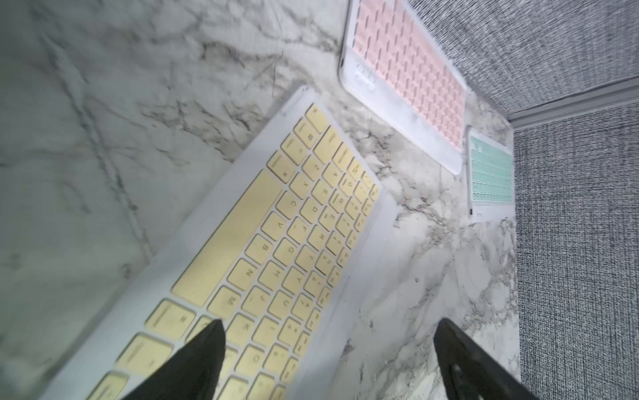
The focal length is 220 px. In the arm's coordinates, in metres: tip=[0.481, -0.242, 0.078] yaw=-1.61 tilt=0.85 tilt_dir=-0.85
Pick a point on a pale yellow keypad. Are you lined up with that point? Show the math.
Pale yellow keypad: pixel (171, 318)
Where the gripper would land if lowered vertically: (260, 291)
Offset right in the image: about -0.049 m
Offset up in the image: about -0.005 m
Image right, in the arm's axes = (cos(yaw), sin(yaw)) = (cos(-1.61), sin(-1.61)) = (-0.039, -0.999)
Image up, in the arm's axes = (-sin(yaw), cos(yaw)) = (0.999, -0.039)
Move = offset right * image right + offset up * image up = -0.049 * (-0.039, -0.999) + (-0.005) * (0.999, -0.039) = (-0.003, 0.049) m
Target = tip + move = (0.481, -0.242) + (-0.003, 0.049) = (0.478, -0.193) m
Length of the move = sqrt((-0.003)^2 + 0.049^2) = 0.049 m
Lined up (within 0.02 m)? 0.049 >= 0.02, so no
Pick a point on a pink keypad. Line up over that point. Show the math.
Pink keypad: pixel (391, 43)
Where the gripper would land if lowered vertically: (260, 291)
Offset right in the image: about 0.142 m
Offset up in the image: about 0.226 m
Image right, in the arm's axes = (cos(yaw), sin(yaw)) = (cos(-1.61), sin(-1.61)) = (-0.039, -0.999)
Image up, in the arm's axes = (-sin(yaw), cos(yaw)) = (0.999, -0.039)
Move = offset right * image right + offset up * image up = 0.142 * (-0.039, -0.999) + 0.226 * (0.999, -0.039) = (0.220, -0.151) m
Target = tip + move = (0.481, -0.242) + (0.220, -0.151) = (0.701, -0.393) m
Length of the move = sqrt(0.220^2 + (-0.151)^2) = 0.267 m
Lined up before the move (within 0.02 m)? 0.267 >= 0.02, so no
